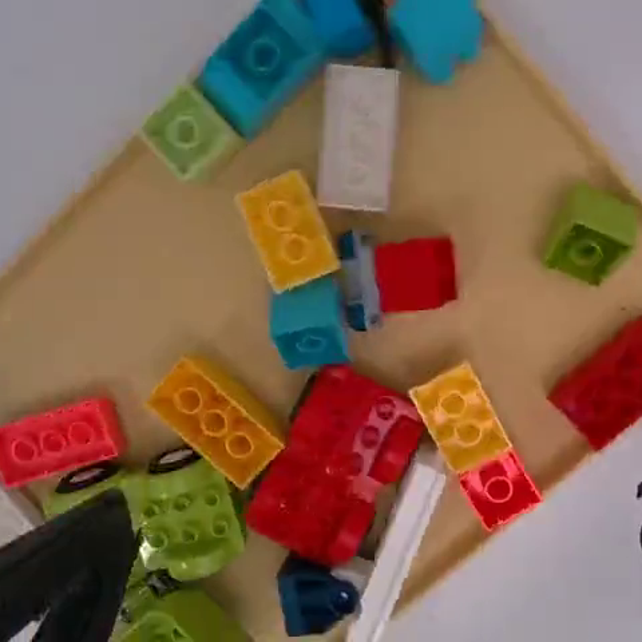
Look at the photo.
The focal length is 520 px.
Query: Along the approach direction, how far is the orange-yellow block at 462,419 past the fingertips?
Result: About 5.4 in along the axis.
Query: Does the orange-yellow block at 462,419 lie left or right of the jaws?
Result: Going by the photo, right.
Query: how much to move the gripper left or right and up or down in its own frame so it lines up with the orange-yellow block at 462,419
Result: It's 1.4 in to the right and 3.1 in down in the gripper's frame.
